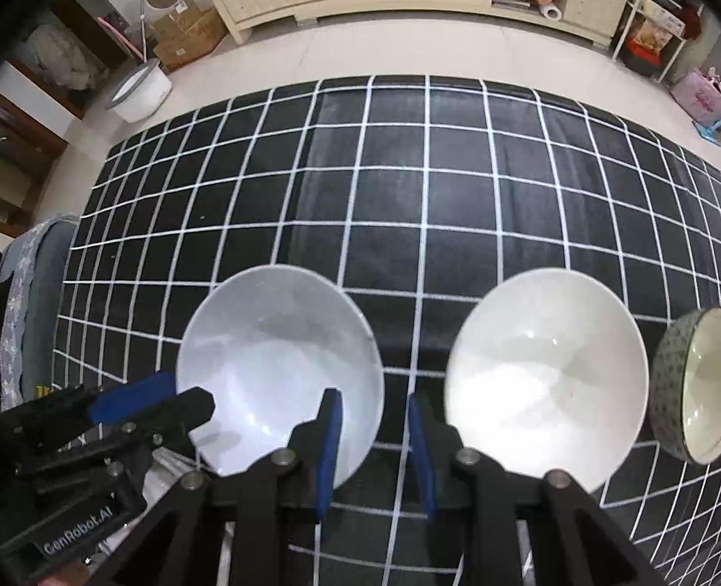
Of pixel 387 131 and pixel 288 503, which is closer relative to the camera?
pixel 288 503

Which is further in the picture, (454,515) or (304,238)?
(304,238)

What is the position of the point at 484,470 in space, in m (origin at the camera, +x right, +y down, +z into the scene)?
(0.033, 0.047, 0.065)

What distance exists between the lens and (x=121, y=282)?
0.856ft

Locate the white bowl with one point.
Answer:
(543, 374)

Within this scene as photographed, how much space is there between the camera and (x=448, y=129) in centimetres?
23.6

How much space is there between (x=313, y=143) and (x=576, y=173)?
0.809ft

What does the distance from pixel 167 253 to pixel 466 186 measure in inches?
11.14

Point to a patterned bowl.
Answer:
(698, 384)

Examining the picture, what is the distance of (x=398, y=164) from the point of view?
0.769 ft

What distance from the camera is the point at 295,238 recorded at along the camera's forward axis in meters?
0.236

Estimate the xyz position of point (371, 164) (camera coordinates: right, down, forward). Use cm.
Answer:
(0.8, -10.8, 23.8)

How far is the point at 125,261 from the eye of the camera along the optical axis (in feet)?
0.878

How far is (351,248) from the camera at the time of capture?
22.5 centimetres

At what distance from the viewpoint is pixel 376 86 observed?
0.262 metres

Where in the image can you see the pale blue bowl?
[278, 359]

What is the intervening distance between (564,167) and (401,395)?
245 millimetres

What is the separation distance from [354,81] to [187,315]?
288 mm

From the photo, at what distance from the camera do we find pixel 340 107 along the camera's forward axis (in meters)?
0.261
